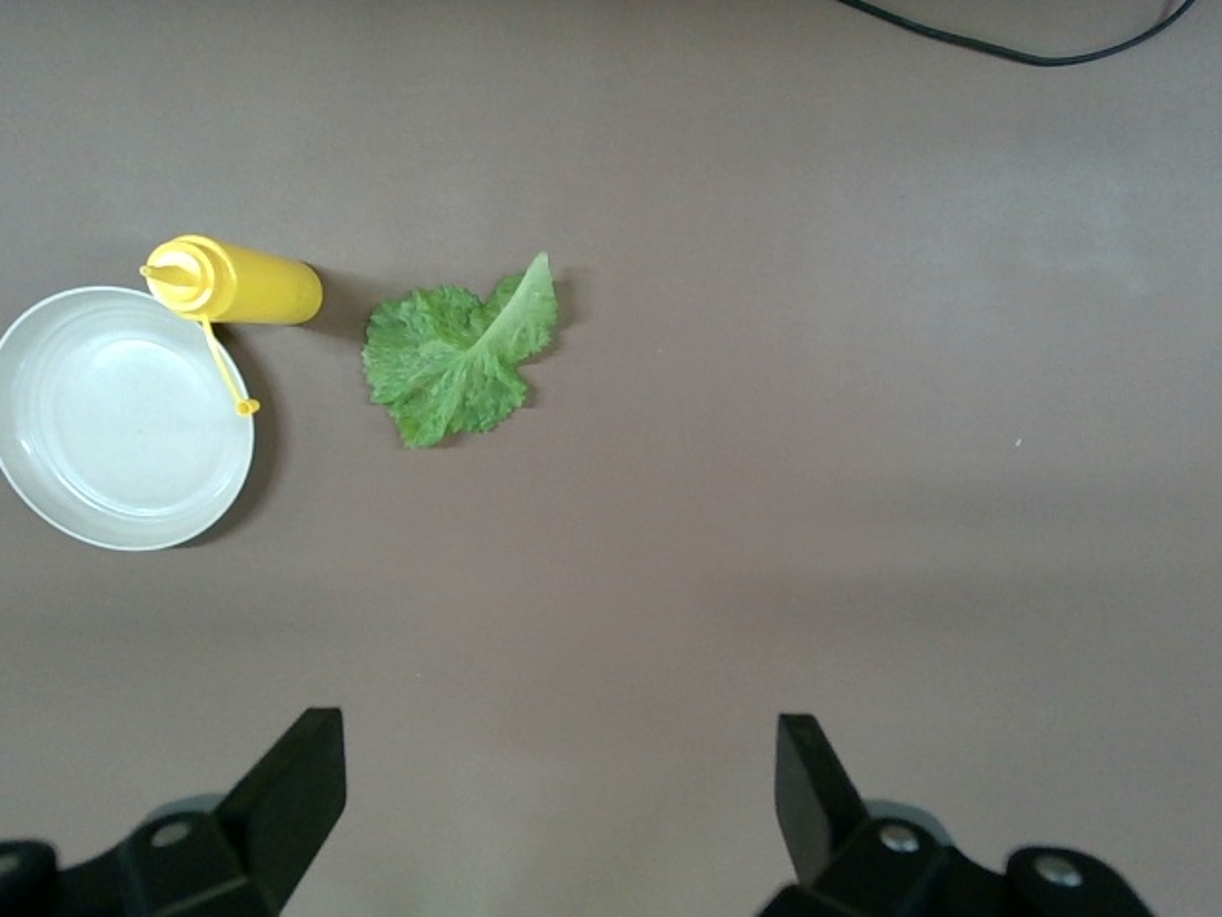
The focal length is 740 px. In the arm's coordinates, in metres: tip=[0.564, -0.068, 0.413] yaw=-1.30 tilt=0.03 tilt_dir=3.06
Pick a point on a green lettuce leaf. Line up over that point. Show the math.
Green lettuce leaf: at (443, 354)
Going straight down, the gripper lands at: (603, 461)
Error right in the image ≈ -0.114 m
Error up in the image ≈ 0.083 m
Image right, in the arm's axes = (cos(yaw), sin(yaw)) = (cos(-1.30), sin(-1.30)) = (0.267, -0.964)
Image up, in the arm's axes = (-sin(yaw), cos(yaw)) = (0.964, 0.267)
Move = error right × image right + error up × image up = -0.114 × (0.267, -0.964) + 0.083 × (0.964, 0.267) = (0.050, 0.132) m
New position = tip + move = (0.564, -0.068) + (0.050, 0.132) = (0.614, 0.064) m
Length of the move = √(0.050² + 0.132²) = 0.141 m
Lined up to begin with (within 0.02 m)? 0.141 ≥ 0.02, so no
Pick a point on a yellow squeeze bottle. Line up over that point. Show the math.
Yellow squeeze bottle: at (210, 281)
Going straight down, the gripper lands at: (603, 461)
Error right in the image ≈ -0.212 m
Error up in the image ≈ 0.125 m
Image right, in the arm's axes = (cos(yaw), sin(yaw)) = (cos(-1.30), sin(-1.30)) = (0.267, -0.964)
Image up, in the arm's axes = (-sin(yaw), cos(yaw)) = (0.964, 0.267)
Move = error right × image right + error up × image up = -0.212 × (0.267, -0.964) + 0.125 × (0.964, 0.267) = (0.064, 0.238) m
New position = tip + move = (0.564, -0.068) + (0.064, 0.238) = (0.628, 0.170) m
Length of the move = √(0.064² + 0.238²) = 0.246 m
Lined up to begin with (within 0.02 m)? 0.246 ≥ 0.02, so no
